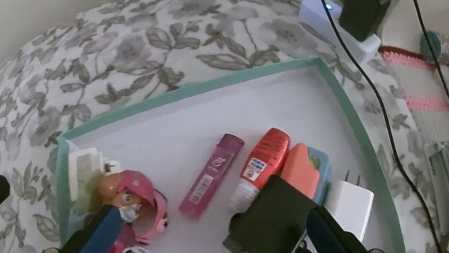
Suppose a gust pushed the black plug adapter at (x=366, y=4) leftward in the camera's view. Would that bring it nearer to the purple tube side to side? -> Yes
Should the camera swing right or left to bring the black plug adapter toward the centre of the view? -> Right
